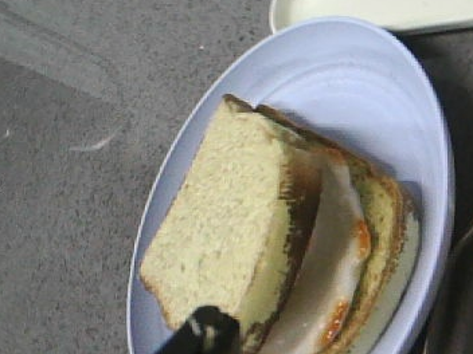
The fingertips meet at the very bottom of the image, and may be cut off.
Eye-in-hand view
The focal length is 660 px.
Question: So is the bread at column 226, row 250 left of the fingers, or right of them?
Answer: left

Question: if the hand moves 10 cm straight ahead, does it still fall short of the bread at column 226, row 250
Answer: yep

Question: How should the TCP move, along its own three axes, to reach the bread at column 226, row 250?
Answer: left 5.1 cm, down 6.3 cm and forward 15.8 cm

